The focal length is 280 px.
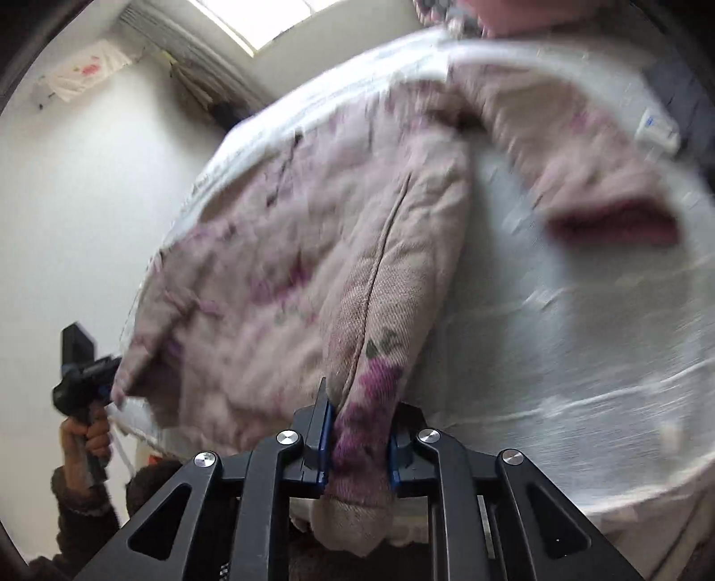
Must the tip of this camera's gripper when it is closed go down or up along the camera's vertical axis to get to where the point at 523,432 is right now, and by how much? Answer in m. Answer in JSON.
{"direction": "down", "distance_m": 0.031}

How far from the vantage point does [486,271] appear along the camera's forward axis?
18.2 cm

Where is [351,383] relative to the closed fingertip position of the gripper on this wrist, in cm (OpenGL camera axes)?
(-0.4, 1.1, 3.1)

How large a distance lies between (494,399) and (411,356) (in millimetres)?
82

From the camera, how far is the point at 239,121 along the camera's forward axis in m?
1.882

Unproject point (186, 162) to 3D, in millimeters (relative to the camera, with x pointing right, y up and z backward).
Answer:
(-1398, 1225, -1660)

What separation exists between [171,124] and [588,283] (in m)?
2.680

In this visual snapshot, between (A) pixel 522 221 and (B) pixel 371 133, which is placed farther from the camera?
(B) pixel 371 133

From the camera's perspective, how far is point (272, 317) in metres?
0.233

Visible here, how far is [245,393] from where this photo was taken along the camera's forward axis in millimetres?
203

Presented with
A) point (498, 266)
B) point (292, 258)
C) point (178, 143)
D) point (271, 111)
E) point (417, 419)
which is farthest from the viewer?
point (178, 143)

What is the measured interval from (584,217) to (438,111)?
20.5 cm

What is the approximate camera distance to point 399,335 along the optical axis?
0.102 m

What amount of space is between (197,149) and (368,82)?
1.978 meters

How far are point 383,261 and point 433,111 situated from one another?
9.90 inches

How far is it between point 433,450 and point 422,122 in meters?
0.319

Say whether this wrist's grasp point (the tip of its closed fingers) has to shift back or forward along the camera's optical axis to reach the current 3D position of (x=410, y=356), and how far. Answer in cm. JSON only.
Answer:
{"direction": "back", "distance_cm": 2.9}

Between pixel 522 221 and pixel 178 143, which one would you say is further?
pixel 178 143

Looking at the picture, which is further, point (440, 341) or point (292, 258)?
point (292, 258)

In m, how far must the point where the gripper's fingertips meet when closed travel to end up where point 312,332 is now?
0.081

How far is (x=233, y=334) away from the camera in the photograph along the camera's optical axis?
25.2 cm

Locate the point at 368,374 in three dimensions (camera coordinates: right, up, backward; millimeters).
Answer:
(3, -21, -94)

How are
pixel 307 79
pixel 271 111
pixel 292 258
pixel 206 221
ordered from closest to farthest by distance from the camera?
pixel 292 258 → pixel 206 221 → pixel 271 111 → pixel 307 79

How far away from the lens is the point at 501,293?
0.170 m

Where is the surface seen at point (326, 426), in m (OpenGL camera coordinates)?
(-0.011, -0.038, -0.086)

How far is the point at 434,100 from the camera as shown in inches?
10.46

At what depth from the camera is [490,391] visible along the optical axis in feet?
0.485
